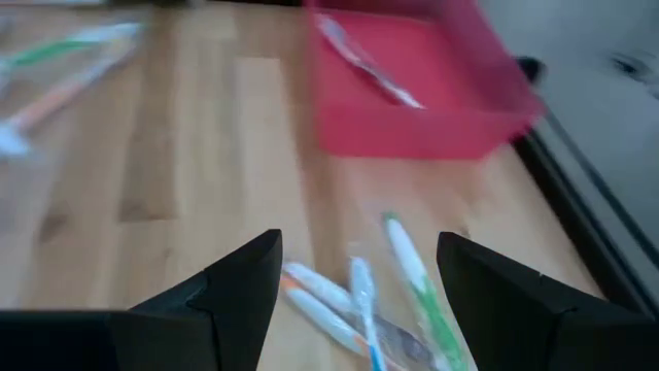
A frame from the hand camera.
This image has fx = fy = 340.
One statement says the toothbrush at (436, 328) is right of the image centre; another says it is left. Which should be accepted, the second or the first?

The first

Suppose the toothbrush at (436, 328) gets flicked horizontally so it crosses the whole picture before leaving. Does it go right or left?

Left

